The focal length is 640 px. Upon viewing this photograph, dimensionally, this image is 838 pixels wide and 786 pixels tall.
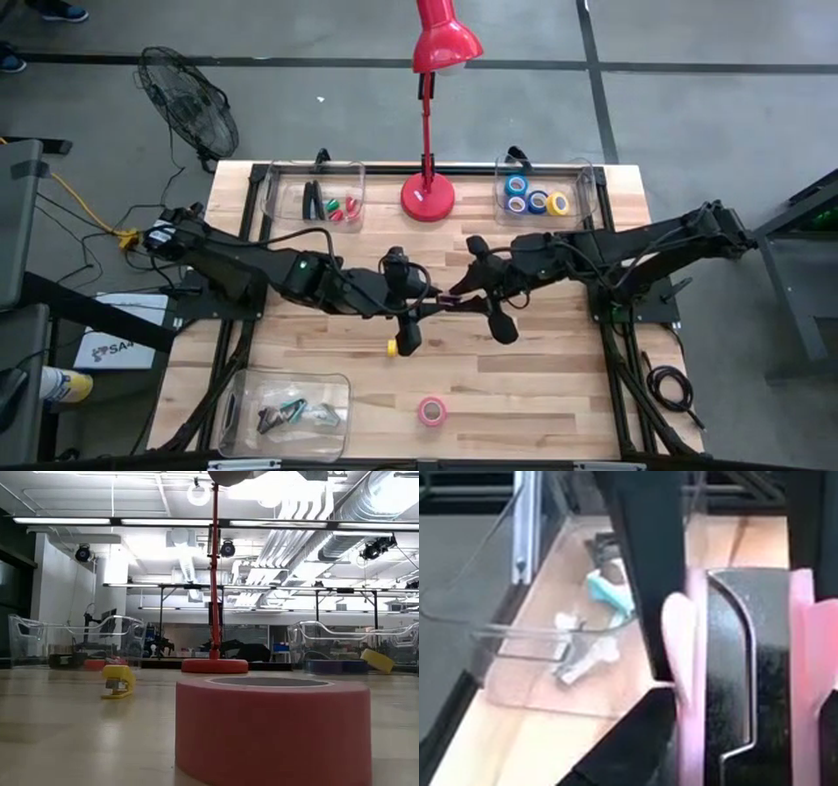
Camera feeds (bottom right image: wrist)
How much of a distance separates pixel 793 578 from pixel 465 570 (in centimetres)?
50.5

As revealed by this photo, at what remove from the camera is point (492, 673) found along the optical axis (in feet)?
1.779

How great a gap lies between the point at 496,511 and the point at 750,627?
2.133 feet

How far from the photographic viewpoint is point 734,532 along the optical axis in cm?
61.8

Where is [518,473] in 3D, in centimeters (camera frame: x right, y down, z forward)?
(-10.5, -15.0, 62.3)

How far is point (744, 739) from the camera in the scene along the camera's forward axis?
9.6 cm

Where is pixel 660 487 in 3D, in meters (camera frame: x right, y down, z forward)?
(0.005, -0.023, 0.101)

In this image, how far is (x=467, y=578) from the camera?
57.8 centimetres

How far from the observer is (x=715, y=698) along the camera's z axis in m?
0.098

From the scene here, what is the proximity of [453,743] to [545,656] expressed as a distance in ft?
0.326

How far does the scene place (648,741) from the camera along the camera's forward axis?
0.275 ft

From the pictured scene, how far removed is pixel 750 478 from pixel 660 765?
0.567 metres

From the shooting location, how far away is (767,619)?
0.100 meters

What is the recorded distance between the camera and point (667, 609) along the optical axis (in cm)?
9.9

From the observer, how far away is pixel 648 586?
0.100 meters

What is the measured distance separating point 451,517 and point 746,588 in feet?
2.240

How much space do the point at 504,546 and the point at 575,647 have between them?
0.487 ft

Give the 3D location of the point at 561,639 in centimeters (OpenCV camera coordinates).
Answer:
(-5.6, 0.9, 55.5)
